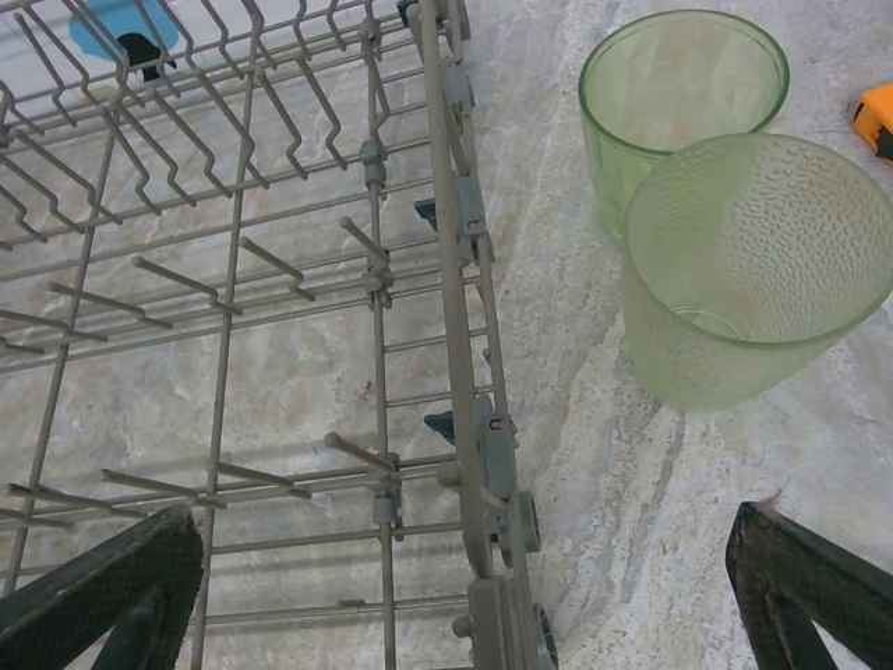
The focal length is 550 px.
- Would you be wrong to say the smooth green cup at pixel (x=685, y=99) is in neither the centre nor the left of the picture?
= no
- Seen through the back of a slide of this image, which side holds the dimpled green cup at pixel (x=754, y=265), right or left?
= left
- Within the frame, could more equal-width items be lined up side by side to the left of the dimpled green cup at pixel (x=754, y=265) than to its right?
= yes
